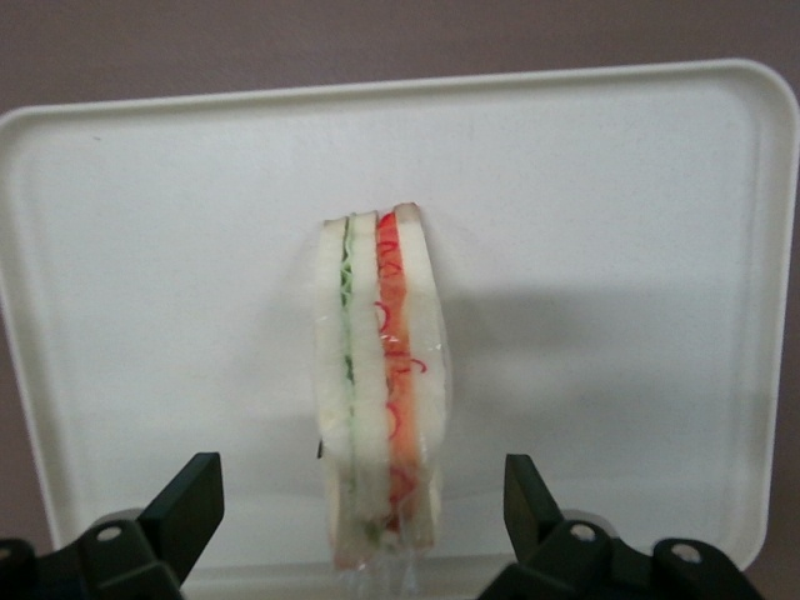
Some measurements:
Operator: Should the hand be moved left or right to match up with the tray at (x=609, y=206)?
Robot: Right, judging by the image.
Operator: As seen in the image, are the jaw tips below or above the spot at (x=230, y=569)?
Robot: In the image, the jaw tips are above the spot at (x=230, y=569).
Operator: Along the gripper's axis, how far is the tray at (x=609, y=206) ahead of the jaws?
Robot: About 8.6 cm.
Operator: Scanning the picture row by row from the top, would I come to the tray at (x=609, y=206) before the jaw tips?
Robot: Yes.
